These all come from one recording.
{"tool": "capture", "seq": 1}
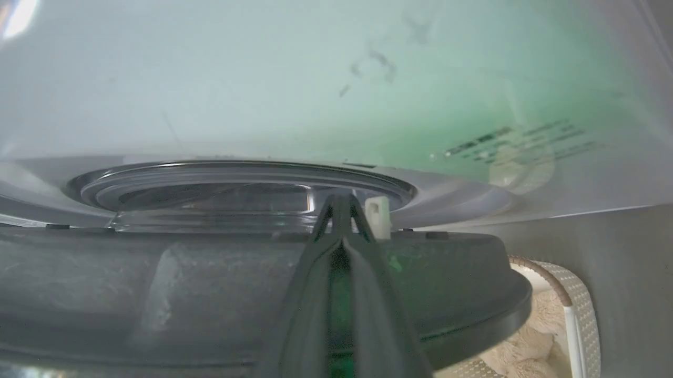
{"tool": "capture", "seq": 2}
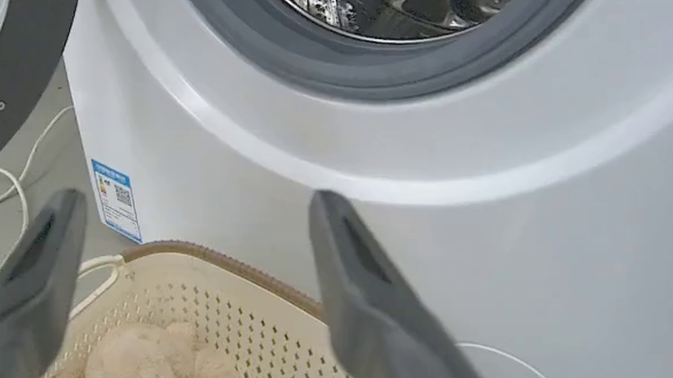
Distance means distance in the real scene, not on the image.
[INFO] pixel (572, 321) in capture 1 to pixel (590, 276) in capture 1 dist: 159 millimeters.
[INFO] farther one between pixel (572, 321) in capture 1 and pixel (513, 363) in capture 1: Pixel (513, 363) in capture 1.
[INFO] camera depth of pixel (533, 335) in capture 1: 378 millimeters.
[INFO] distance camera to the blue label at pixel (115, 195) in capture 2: 658 millimeters.
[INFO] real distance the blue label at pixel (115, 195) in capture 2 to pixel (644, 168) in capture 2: 524 millimeters.
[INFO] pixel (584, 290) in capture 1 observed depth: 340 millimeters.
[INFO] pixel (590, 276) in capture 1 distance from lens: 382 millimeters.
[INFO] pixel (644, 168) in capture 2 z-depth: 362 millimeters.
